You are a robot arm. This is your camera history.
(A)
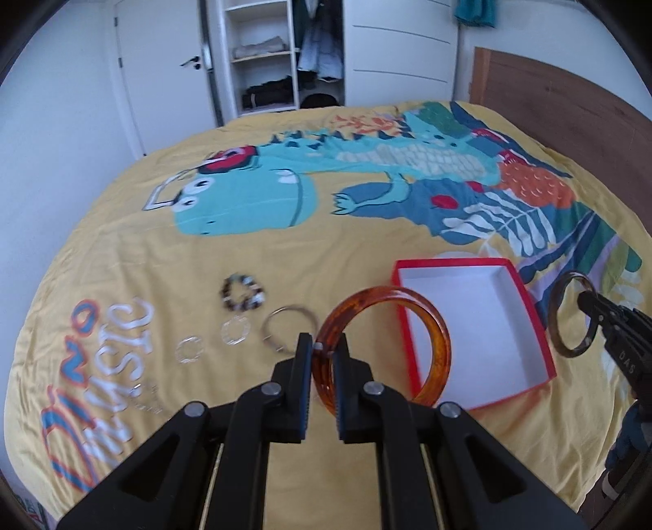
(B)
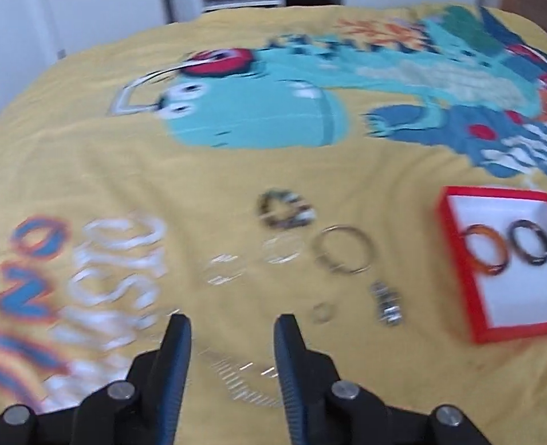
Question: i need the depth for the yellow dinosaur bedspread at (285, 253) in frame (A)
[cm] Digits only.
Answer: 39.1

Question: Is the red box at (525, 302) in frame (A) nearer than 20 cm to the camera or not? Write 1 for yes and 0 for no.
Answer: 0

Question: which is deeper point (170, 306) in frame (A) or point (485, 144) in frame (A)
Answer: point (485, 144) in frame (A)

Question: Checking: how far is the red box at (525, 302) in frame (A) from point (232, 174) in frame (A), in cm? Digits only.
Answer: 68.9

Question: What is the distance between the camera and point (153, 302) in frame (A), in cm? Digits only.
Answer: 33.8

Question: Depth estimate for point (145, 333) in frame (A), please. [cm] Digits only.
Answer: 30.2

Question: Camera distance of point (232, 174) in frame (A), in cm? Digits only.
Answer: 58.8

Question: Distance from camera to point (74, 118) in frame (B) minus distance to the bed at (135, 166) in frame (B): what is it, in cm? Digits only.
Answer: 13.3

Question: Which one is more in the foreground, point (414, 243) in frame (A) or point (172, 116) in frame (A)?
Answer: point (414, 243) in frame (A)

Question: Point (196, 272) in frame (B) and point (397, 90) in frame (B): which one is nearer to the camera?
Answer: point (196, 272) in frame (B)

